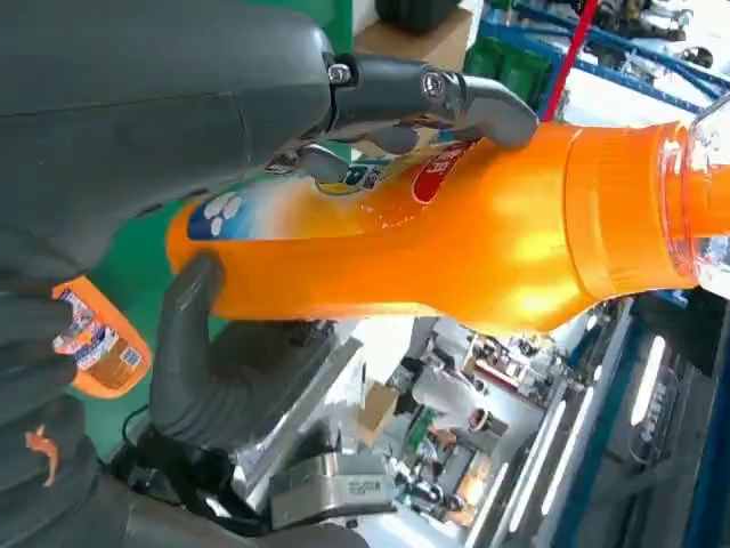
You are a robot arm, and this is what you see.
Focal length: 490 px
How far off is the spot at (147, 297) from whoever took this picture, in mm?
625 mm.
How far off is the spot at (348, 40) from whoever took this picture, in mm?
758 mm.
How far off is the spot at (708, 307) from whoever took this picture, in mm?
2806 mm.
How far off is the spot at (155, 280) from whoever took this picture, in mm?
626 mm.
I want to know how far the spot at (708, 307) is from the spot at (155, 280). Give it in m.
3.239 m.
